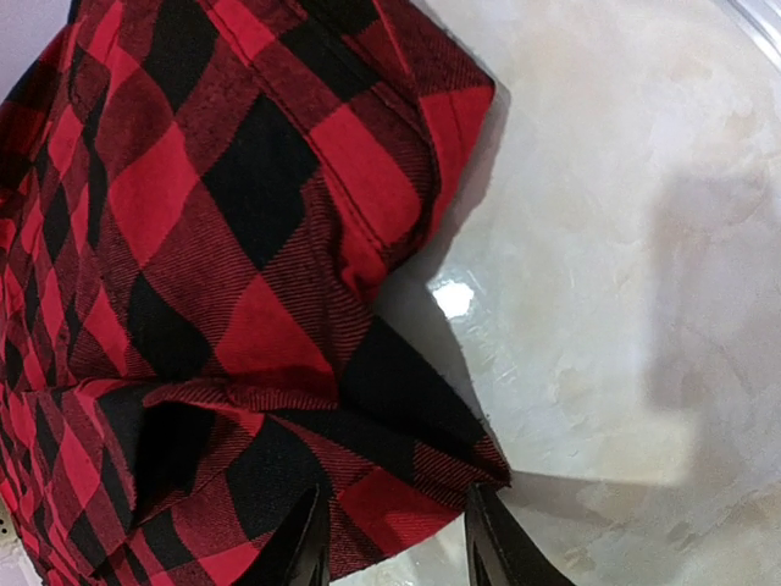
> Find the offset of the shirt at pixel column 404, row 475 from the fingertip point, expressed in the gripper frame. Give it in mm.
right: 2 mm, up: 7 mm, forward: 4 mm
